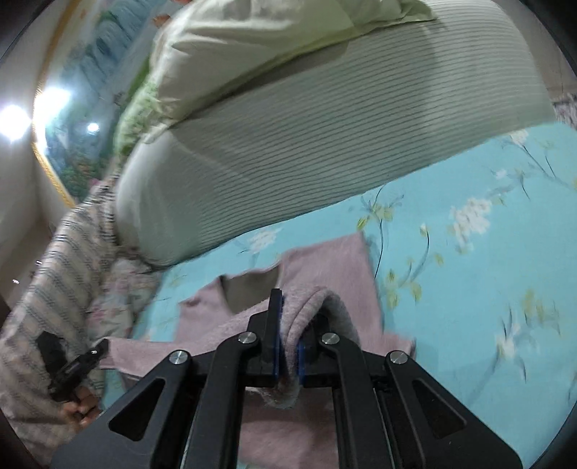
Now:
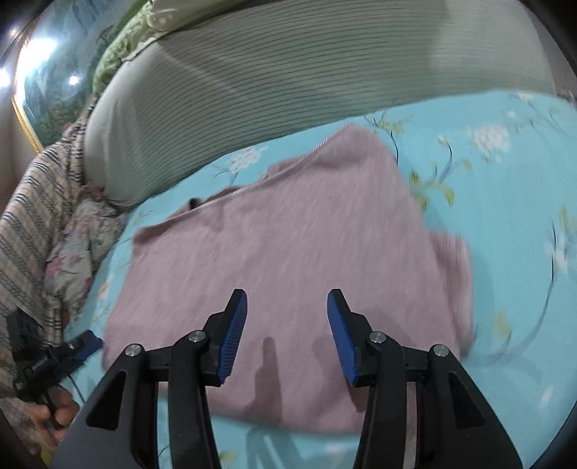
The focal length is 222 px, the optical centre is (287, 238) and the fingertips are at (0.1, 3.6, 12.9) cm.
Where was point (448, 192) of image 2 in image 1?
[417, 290]
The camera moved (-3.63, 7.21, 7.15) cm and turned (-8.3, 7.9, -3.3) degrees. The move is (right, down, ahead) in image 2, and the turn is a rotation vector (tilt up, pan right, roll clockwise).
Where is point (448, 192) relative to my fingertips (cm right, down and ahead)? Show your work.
Match in image 1: (417, 290)
Lens distortion: too large to triangulate
Depth by eye ≈ 15.5 cm
Right of the camera ≈ 14.2 cm
Down from the camera ≈ -4.1 cm
Offset = (right, down, depth) − fingertips = (14.2, -4.1, 15.5) − (0.1, 3.6, 12.9) = (14.1, -7.7, 2.6) cm
Would closing now pinch that exact spot? no
